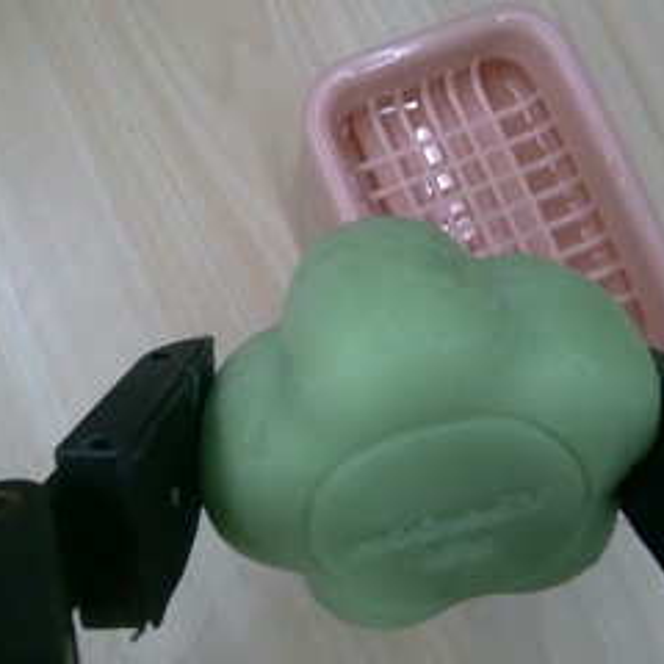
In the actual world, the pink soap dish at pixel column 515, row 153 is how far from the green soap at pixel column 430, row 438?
Estimated: 14.4 centimetres.
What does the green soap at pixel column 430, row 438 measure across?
Approximately 5.6 centimetres.
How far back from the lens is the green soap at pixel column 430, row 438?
Close to 6.8 centimetres.
